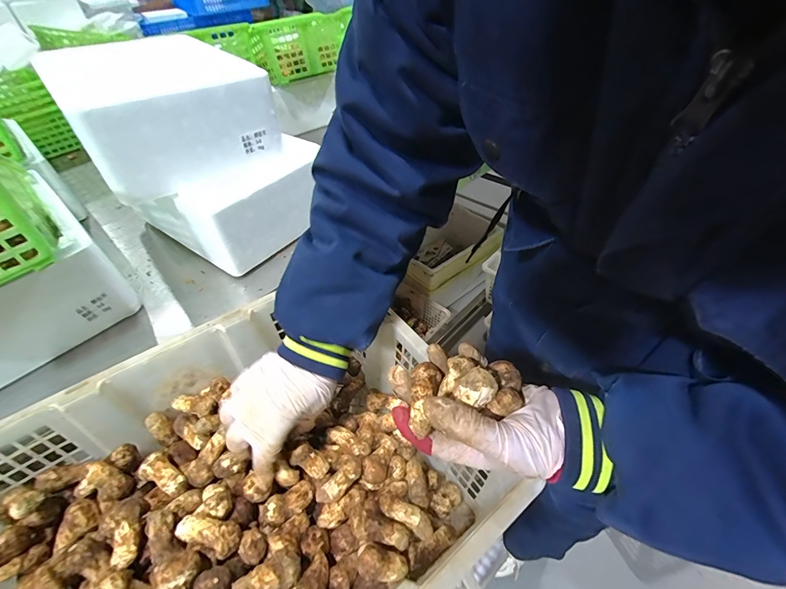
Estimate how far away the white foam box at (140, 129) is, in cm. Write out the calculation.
Edge pixels: (42, 82), (270, 83)
Real size ≈ 33.2 cm
Size in pixels = √((270 - 42)² + (83 - 82)²) = 228 px
Focal length ≈ 350 px
Distance from the camera = focal length × real size / size in pixels = 350 × 33.2 / 228 = 51.0 cm
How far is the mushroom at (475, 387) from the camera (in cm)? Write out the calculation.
Edge pixels: (458, 378), (493, 397)
Real size ≈ 3.1 cm
Size in pixels = √((493 - 458)² + (397 - 378)²) = 40 px
Distance from the camera = focal length × real size / size in pixels = 350 × 3.1 / 40 = 27.1 cm
